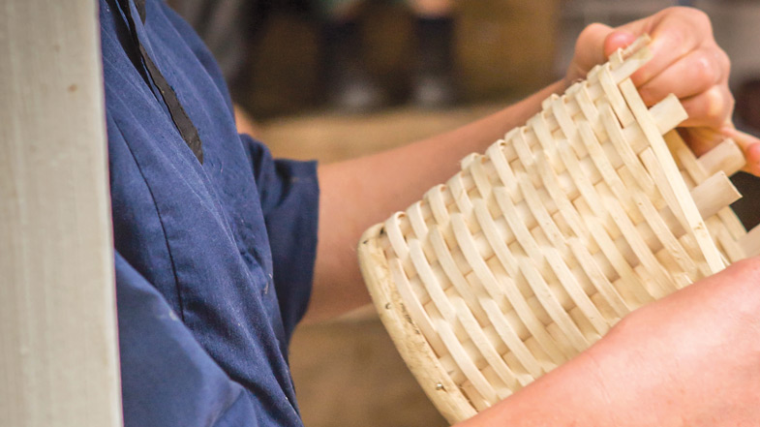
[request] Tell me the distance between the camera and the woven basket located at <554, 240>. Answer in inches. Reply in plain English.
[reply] Its depth is about 18.4 inches.
